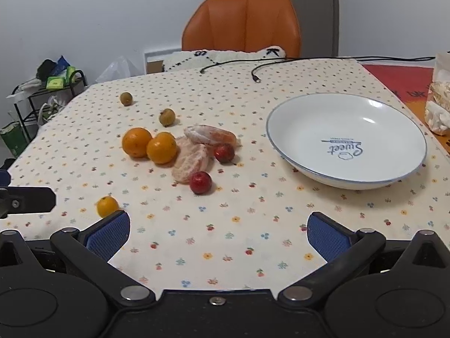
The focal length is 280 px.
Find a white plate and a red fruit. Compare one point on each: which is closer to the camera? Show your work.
White plate: at (346, 141), depth ≈ 35.0 cm
Red fruit: at (200, 182), depth ≈ 30.0 cm
Depths: 30.0 < 35.0
Closer to the camera: red fruit
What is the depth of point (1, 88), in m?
1.941
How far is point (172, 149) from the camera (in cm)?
35.2
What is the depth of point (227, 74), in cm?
62.9
